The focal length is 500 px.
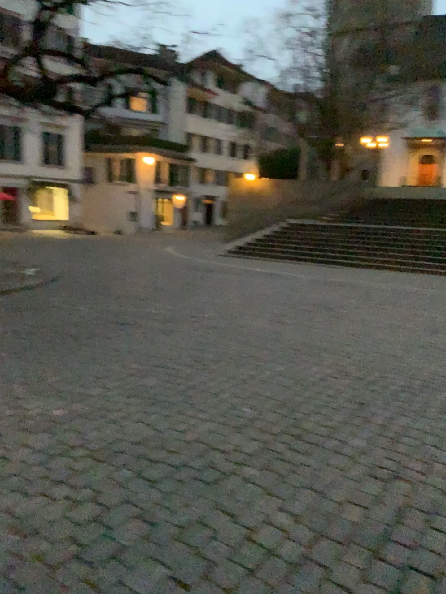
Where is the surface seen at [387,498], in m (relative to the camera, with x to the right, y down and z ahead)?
(0.83, 1.04, 2.47)

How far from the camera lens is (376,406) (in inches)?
148

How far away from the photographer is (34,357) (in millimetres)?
4629

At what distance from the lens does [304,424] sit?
11.0 ft

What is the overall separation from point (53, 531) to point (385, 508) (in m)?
1.53

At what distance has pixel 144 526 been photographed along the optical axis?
7.12 ft

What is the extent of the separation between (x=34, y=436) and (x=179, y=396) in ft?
3.73

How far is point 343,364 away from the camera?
4805 mm

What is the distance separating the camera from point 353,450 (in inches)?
118

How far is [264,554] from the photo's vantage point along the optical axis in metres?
2.03

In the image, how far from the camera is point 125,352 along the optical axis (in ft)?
16.2

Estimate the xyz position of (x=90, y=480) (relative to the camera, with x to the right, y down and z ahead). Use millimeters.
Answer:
(-668, 966, 2523)

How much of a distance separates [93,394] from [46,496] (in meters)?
1.42

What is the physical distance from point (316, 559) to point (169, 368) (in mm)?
2666

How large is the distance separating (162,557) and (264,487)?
715 mm

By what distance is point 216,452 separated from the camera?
9.53 feet

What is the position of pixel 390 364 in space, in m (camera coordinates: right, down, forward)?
(1.64, 0.72, 4.84)
